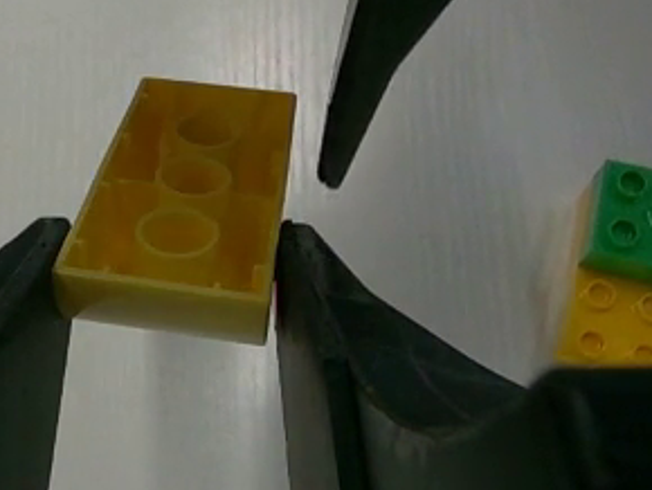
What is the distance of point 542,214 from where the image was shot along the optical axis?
0.318 m

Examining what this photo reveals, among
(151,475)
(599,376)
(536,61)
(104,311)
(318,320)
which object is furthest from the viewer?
(536,61)

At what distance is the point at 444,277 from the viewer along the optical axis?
12.38 inches

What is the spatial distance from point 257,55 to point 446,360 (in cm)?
26.6

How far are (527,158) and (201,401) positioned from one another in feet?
0.465

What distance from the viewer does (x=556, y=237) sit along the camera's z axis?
31.6cm

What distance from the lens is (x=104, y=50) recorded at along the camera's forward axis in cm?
34.7

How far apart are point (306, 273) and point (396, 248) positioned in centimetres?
19.9

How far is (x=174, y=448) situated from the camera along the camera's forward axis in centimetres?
30.8

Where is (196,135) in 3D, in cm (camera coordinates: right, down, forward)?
(-2.4, -2.0, 15.9)

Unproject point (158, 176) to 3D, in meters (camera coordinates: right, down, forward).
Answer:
(-0.028, -0.012, 0.146)

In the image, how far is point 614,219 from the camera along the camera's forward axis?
287 mm

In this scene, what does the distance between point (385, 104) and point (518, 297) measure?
8.3 centimetres

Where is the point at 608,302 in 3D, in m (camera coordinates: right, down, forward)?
(0.087, 0.017, 0.296)

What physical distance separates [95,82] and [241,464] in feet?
0.514

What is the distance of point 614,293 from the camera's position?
0.972 ft

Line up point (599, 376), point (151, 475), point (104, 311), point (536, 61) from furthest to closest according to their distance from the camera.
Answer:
1. point (536, 61)
2. point (151, 475)
3. point (104, 311)
4. point (599, 376)

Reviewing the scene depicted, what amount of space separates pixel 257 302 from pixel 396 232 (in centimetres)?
19.4

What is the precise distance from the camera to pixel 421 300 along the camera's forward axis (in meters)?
0.313

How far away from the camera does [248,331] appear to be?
13.5 centimetres

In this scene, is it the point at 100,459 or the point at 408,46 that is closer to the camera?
the point at 408,46

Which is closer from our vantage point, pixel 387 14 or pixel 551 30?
pixel 387 14

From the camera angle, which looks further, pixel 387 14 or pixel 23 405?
pixel 387 14
